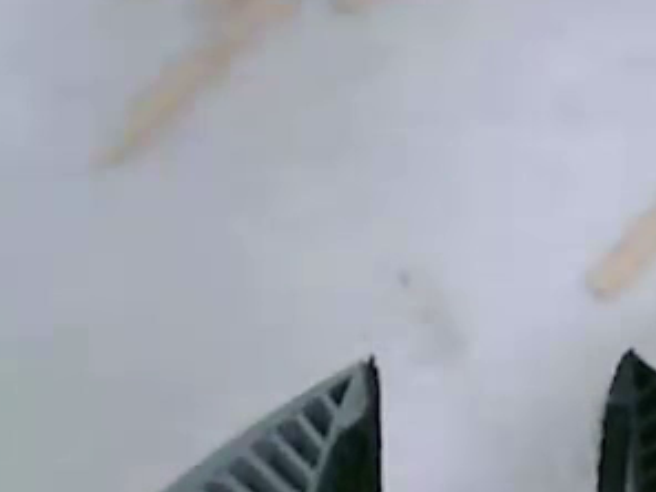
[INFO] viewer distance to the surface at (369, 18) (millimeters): 224
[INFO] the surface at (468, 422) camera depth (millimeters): 264
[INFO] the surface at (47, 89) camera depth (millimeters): 243
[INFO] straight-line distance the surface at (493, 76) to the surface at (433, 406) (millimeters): 90
